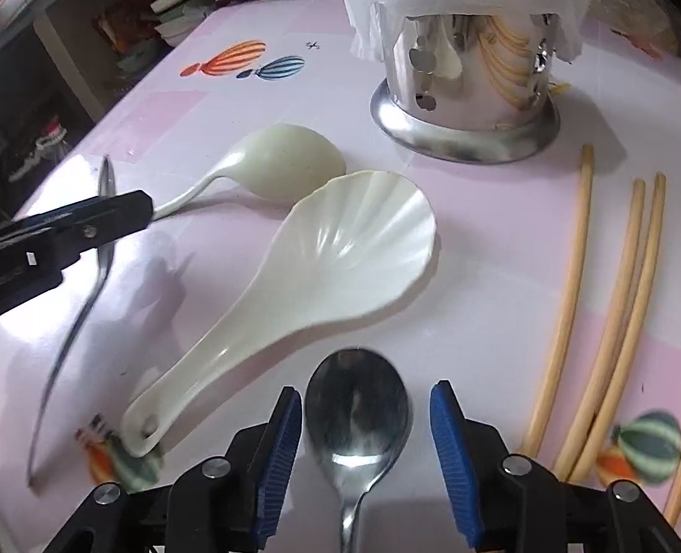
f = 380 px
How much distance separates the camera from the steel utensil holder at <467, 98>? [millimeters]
It's 168 mm away.
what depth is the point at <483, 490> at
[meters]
Maybe 0.068 m.
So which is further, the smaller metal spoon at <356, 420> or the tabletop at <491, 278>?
The tabletop, I'd say.
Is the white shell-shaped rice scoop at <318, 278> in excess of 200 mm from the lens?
no
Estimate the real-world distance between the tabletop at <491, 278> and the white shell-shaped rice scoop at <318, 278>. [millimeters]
Looks like 74 mm.
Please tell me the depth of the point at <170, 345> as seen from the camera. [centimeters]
16.2 cm.
